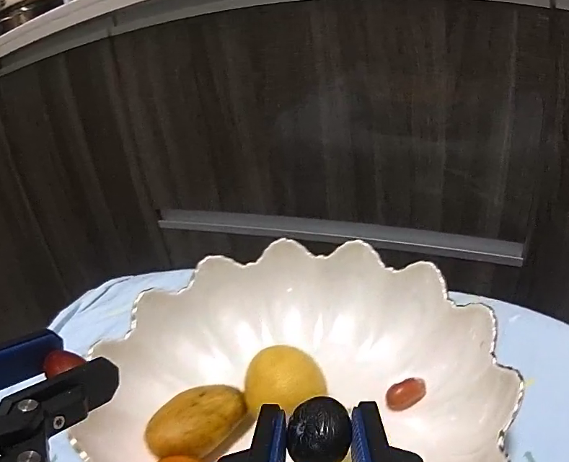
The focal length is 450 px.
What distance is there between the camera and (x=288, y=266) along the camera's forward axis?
1.216ft

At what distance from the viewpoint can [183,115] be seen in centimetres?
63.5

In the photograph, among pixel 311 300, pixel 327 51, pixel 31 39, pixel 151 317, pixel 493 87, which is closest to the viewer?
pixel 151 317

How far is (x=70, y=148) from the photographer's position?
0.759m

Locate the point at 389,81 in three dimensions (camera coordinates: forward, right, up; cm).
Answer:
(50.1, 12.0, 18.1)

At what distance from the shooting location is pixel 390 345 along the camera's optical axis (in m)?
0.327

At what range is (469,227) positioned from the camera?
1.814 feet

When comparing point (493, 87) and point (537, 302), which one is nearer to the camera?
point (493, 87)

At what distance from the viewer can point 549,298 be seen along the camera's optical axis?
0.551m

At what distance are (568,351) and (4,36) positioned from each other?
947mm

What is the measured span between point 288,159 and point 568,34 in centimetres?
39.5

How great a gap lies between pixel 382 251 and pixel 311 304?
275mm

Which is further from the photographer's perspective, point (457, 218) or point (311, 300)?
point (457, 218)

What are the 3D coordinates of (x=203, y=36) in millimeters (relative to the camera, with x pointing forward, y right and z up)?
(555, -111, 265)

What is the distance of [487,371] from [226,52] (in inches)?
19.43

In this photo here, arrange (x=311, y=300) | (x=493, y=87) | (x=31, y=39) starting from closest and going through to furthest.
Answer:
(x=311, y=300), (x=493, y=87), (x=31, y=39)

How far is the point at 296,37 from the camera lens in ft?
1.683

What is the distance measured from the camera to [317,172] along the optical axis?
604 mm

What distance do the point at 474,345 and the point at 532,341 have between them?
93 mm

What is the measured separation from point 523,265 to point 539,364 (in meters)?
0.282

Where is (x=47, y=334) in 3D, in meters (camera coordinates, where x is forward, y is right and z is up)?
(0.172, -0.105, -0.042)

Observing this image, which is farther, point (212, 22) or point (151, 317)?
point (212, 22)

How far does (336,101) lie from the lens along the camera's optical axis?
54.1 centimetres
